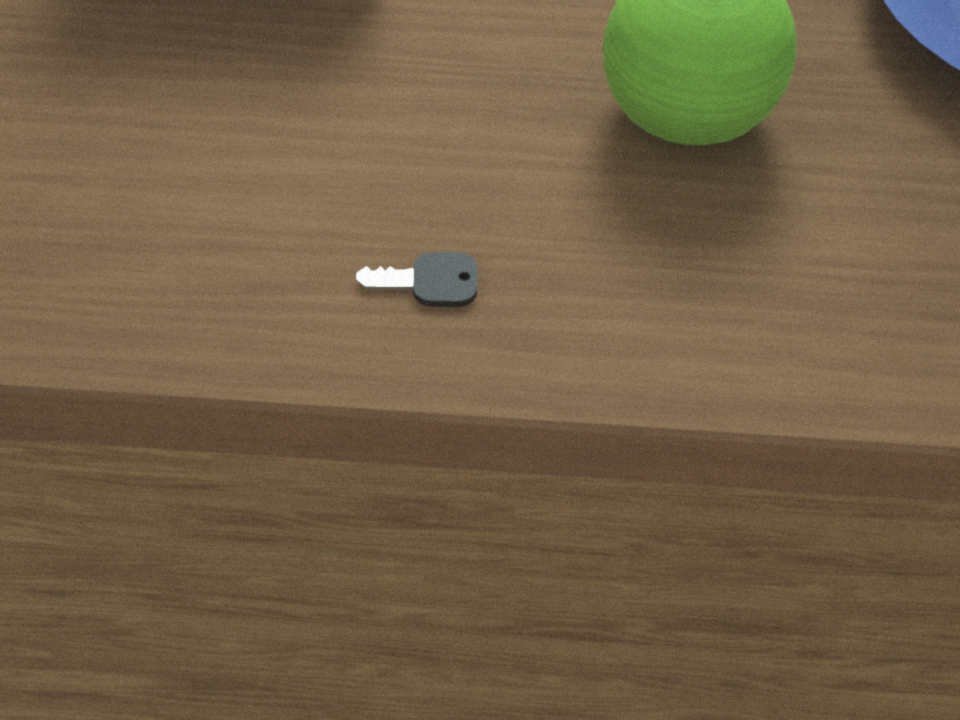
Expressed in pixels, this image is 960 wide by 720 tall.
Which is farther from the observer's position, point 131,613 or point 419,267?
point 131,613

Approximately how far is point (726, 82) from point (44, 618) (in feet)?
3.245

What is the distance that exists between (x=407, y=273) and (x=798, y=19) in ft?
0.682

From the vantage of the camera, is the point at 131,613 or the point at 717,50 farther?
the point at 131,613

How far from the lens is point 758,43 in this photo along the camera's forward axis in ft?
1.465

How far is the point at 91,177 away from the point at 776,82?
0.242 metres

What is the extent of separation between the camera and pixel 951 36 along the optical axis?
0.517m

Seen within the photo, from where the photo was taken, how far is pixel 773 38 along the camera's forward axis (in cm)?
45.0

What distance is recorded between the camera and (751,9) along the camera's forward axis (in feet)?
1.466

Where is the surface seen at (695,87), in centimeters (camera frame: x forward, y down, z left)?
(44.9, -9.2, -7.2)

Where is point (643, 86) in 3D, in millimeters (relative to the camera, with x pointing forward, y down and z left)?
(457, -94, -56)

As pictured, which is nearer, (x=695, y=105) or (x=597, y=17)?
(x=695, y=105)

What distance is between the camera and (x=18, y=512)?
51.54 inches

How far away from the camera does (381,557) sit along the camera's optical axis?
128.8cm

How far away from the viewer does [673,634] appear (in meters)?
1.246

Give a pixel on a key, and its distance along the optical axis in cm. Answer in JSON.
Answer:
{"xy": [429, 279], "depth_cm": 44.5}

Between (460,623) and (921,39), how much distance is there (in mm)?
852

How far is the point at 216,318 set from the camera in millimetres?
437
